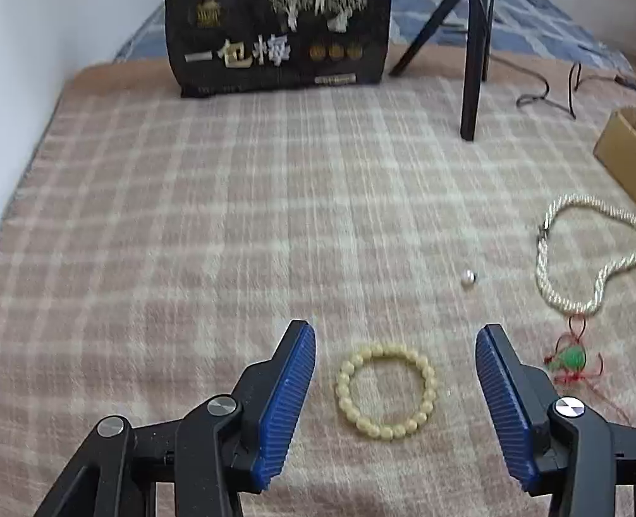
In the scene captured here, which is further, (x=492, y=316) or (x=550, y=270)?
(x=550, y=270)

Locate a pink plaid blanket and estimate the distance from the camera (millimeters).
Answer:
(202, 226), 287 millimeters

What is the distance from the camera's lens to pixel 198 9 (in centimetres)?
31.7

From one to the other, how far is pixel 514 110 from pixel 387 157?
7.39 inches

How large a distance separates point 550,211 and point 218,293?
0.273 meters

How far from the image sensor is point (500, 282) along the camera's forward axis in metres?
0.257

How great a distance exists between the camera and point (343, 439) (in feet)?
0.665

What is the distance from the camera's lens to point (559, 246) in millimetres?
274

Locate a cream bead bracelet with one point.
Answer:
(387, 392)

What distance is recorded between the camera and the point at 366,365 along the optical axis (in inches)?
8.99

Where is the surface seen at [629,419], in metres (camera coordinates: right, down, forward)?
(0.206, 0.119, 0.187)

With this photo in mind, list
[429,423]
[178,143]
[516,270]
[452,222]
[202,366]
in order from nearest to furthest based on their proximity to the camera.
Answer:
[429,423]
[202,366]
[516,270]
[452,222]
[178,143]

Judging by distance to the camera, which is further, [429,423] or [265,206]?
[265,206]

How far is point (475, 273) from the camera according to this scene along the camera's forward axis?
26.0 centimetres

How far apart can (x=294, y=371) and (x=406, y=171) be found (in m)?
0.261

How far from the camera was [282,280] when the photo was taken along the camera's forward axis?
262mm

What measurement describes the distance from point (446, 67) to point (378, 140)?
19.1cm

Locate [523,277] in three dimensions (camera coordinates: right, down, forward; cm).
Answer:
(15.0, 1.6, 25.8)

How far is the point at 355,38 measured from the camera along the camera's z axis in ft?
1.171
